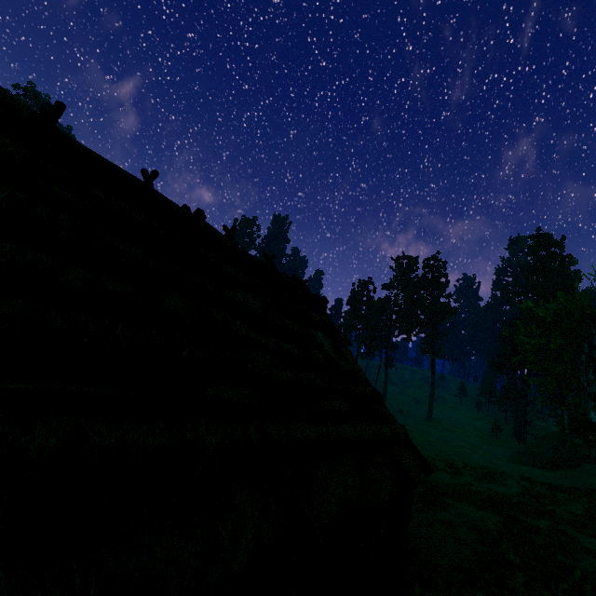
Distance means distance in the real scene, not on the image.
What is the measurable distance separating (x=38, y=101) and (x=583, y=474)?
122626mm

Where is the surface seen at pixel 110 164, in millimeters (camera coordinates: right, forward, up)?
(-3323, 5277, 2367)

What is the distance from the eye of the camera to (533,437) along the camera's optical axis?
60.6m

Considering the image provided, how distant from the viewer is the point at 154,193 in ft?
18.6

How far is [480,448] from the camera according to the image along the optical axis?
41.0 metres

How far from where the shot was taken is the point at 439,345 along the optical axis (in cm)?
6203

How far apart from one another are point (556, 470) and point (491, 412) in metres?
49.0

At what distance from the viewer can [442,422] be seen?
60938mm

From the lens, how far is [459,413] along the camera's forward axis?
73.8 meters

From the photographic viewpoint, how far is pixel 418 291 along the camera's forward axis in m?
66.1

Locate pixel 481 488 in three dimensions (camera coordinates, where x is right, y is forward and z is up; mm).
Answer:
(12305, 19938, -12741)

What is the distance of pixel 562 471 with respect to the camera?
1296 inches

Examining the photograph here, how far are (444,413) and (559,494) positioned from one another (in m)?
50.9

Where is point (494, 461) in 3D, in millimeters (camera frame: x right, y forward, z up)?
(23153, 35031, -19212)

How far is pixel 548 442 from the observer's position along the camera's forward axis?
36.2 metres
